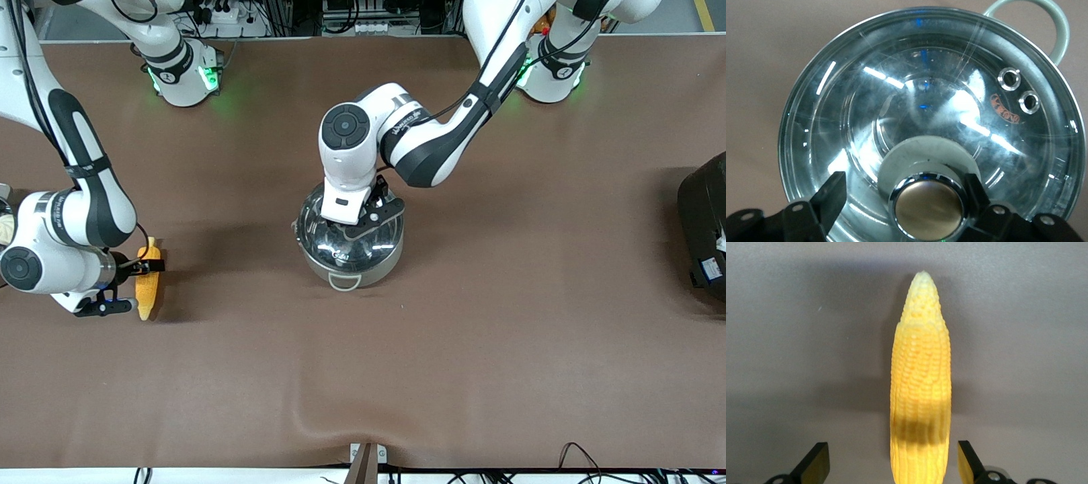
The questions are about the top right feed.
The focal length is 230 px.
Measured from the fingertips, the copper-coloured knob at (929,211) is 3.6 cm away.
